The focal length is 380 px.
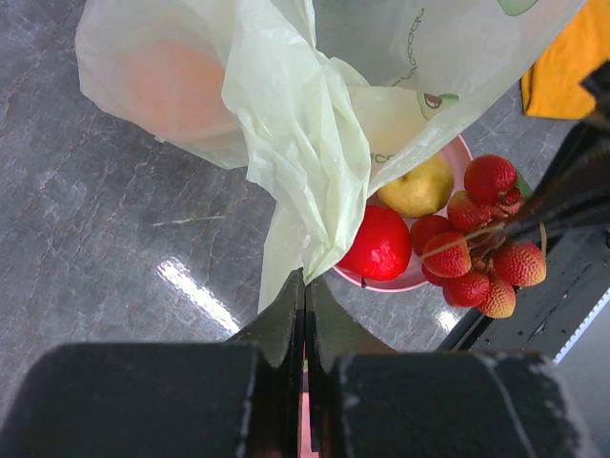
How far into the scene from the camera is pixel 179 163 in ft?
1.162

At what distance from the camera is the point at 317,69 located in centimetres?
13.2

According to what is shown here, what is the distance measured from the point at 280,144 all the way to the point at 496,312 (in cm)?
28.2

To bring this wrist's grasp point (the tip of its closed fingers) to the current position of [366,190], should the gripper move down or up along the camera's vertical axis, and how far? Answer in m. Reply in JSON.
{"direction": "up", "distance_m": 0.033}

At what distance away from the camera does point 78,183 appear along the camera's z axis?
332mm

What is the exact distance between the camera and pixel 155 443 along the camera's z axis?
0.029m

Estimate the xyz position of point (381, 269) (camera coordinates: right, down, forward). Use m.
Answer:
(0.064, 0.035, 0.338)

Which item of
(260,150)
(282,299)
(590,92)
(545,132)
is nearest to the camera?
(282,299)

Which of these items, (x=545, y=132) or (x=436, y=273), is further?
(x=545, y=132)

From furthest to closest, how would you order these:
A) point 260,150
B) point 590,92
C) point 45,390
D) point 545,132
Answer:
point 545,132
point 590,92
point 260,150
point 45,390

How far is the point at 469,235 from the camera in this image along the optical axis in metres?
0.312

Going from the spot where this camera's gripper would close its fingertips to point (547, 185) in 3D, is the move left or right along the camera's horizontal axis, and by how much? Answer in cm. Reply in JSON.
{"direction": "right", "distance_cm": 14.2}

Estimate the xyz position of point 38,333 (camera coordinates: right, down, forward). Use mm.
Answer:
(-246, 93, 334)

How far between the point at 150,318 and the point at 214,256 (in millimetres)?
85

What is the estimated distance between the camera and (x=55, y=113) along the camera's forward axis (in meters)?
0.323

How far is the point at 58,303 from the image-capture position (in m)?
0.336

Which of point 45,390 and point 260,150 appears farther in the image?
point 260,150

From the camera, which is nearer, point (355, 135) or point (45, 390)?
point (45, 390)

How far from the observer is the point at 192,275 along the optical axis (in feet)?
1.201

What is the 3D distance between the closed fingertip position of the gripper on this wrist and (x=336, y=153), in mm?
51

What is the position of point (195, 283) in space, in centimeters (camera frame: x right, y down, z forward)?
(-11.3, 5.3, 36.7)

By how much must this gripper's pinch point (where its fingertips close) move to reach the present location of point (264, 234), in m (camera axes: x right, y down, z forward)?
(-0.045, -0.015, 0.233)

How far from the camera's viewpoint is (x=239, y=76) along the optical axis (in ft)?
0.432

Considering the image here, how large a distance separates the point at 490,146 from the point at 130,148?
0.397 meters

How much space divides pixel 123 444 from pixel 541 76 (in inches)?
21.48

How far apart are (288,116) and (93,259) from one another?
29.2 centimetres

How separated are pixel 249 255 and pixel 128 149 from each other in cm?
15.0
